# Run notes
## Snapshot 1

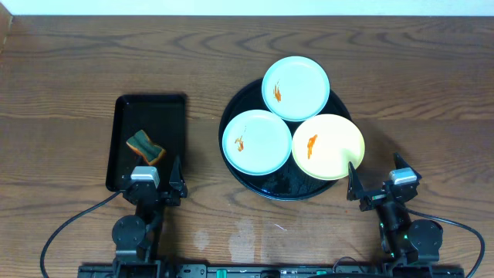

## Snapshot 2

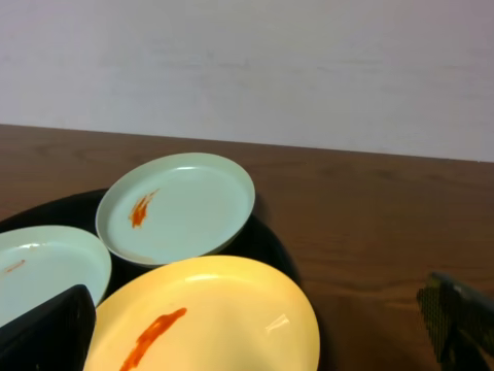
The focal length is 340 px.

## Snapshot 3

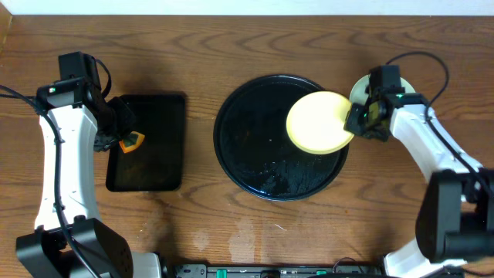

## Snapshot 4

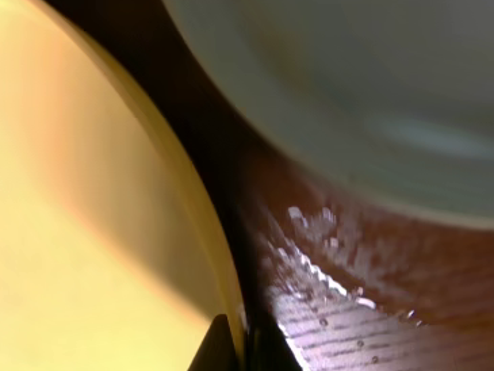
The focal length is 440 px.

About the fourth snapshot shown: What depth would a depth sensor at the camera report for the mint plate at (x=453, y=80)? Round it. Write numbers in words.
twelve centimetres
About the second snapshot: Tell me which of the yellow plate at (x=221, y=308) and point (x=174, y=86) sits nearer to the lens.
the yellow plate at (x=221, y=308)
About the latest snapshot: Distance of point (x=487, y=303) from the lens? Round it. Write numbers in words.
fourteen centimetres
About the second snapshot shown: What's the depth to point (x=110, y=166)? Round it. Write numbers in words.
fifty-five centimetres
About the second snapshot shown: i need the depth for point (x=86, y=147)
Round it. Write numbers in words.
sixty-two centimetres
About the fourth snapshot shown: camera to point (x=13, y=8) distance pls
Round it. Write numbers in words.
thirteen centimetres
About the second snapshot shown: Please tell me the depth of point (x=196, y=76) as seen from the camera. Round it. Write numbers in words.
fifty-eight centimetres
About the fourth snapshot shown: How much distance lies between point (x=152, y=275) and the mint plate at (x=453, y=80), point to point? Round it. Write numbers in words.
eleven centimetres
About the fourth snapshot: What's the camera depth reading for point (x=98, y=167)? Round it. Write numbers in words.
fourteen centimetres
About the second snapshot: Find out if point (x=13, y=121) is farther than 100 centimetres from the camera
no
